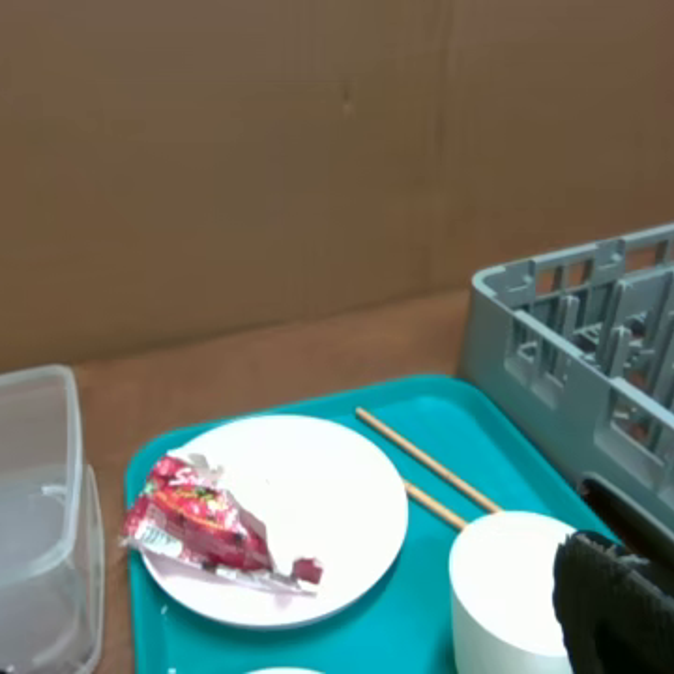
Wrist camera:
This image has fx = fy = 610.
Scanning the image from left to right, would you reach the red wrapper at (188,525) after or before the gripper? Before
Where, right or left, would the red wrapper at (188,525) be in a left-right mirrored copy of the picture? Right
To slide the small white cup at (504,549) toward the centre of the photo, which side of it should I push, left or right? Right
